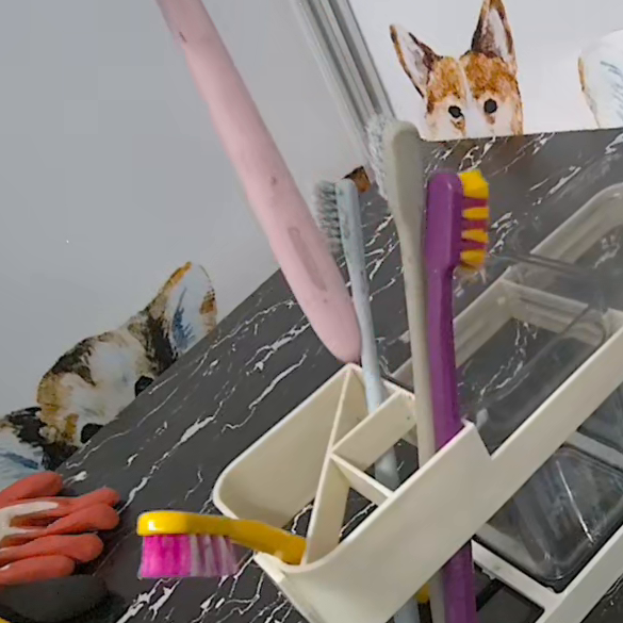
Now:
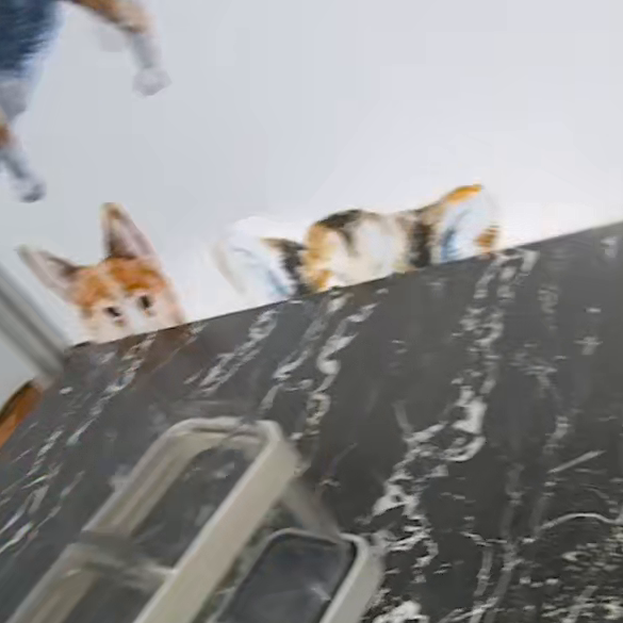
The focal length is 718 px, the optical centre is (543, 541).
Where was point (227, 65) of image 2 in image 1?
out of view
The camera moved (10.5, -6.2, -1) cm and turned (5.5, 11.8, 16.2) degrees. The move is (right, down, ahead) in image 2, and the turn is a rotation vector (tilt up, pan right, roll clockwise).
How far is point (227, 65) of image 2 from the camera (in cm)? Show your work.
Match in image 1: out of view, so can't triangulate
Depth: about 55.9 cm
